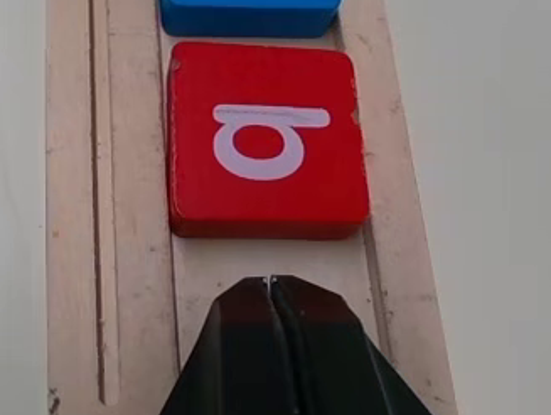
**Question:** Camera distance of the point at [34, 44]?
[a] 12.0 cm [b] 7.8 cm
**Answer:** [a]

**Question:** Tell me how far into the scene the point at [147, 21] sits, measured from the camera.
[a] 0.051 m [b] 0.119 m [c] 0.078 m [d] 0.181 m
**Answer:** [b]

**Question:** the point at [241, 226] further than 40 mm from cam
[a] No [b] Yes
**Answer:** [b]

